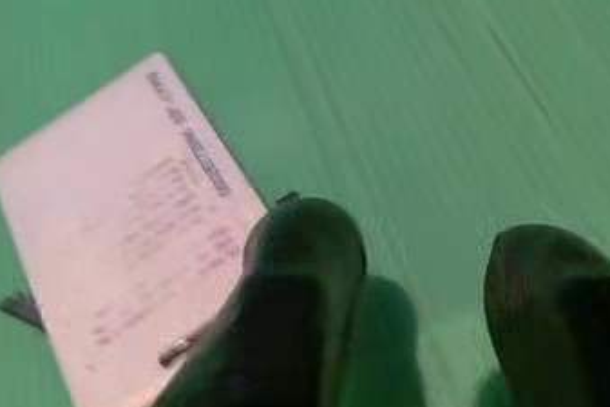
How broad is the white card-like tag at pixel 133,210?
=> Maybe 53mm.
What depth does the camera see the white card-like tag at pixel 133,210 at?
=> Roughly 163mm.
